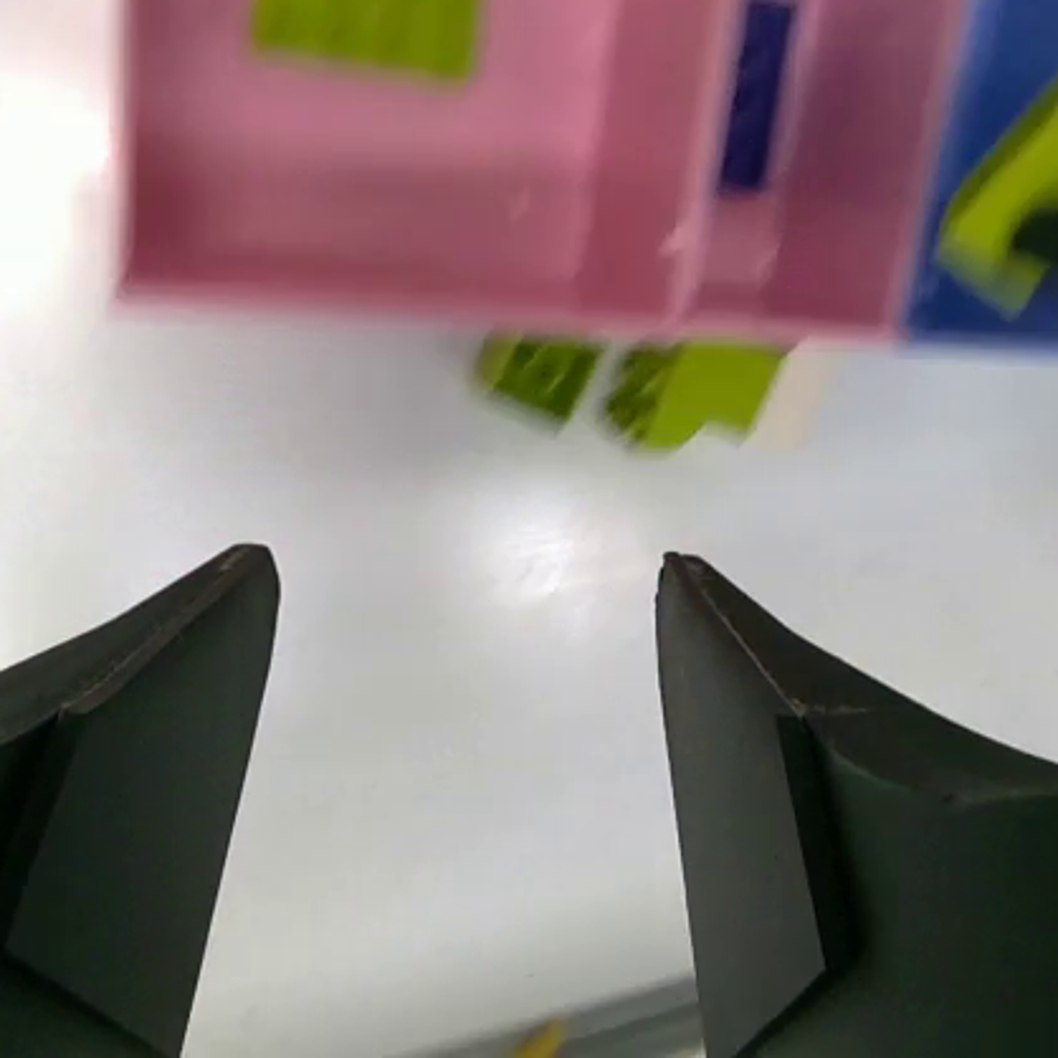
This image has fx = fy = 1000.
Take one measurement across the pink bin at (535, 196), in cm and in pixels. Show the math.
Actual size ≈ 23.5 cm
Edges: (127, 91), (950, 91)
Size in pixels = 950 − 127 = 823 px
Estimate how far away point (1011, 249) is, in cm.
17.6
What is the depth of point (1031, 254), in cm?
17.3
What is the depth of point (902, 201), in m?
0.30
